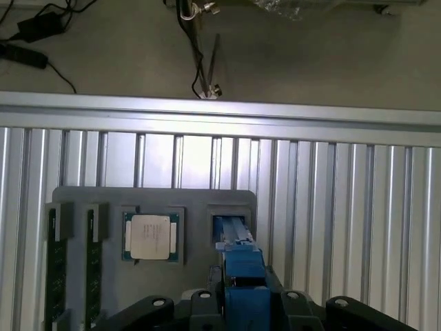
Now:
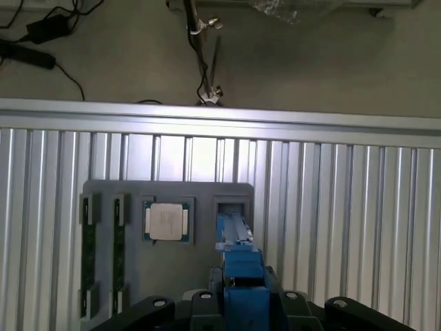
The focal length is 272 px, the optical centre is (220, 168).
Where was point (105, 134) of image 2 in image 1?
[80, 132]
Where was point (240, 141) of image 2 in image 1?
[240, 140]
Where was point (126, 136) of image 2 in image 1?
[105, 135]
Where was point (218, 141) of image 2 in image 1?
[213, 140]
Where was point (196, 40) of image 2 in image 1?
[189, 26]
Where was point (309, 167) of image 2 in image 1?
[322, 171]
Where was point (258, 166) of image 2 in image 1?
[261, 170]
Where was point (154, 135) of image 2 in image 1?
[138, 133]
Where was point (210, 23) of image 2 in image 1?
[206, 7]
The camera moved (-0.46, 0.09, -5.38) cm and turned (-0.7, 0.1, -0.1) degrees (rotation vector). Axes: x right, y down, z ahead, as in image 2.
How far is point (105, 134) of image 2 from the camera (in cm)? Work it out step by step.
In image 1: (80, 132)
Lens distortion: small
Corrected for the turn = (80, 132) rotated by (0.7, -0.1, 0.1) degrees = (79, 128)
Disparity in x = 79 - 105 = -26 px
Pixels from centre = 79 - 220 = -141 px
Depth = (focal length * move right - pixels from centre * move ahead) / disparity = (272 * (-0.46) - (-141) * (-5.38)) / (-26) = (-125.12 - 758.58) / (-26) = -883.7 / (-26) = 34.0 cm
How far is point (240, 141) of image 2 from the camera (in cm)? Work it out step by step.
In image 1: (240, 140)
Lens distortion: small
Corrected for the turn = (240, 140) rotated by (0.7, -0.1, 0.1) degrees = (240, 137)
Disparity in y = 137 - 141 = -4 px, too small to triangulate
Depth: about 33.4 cm
